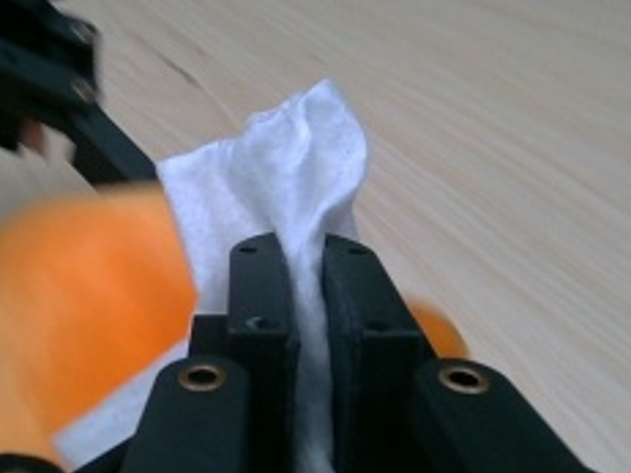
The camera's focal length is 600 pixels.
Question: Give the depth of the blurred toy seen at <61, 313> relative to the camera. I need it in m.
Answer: I'd estimate 0.109 meters.

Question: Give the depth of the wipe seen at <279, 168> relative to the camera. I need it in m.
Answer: I'd estimate 0.129 meters.

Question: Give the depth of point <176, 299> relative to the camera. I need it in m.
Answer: I'd estimate 0.114 meters.

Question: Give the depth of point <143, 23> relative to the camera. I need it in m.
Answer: I'd estimate 0.446 meters.

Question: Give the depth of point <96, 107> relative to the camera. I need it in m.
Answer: I'd estimate 0.170 meters.

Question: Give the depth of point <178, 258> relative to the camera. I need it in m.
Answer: I'd estimate 0.120 meters.

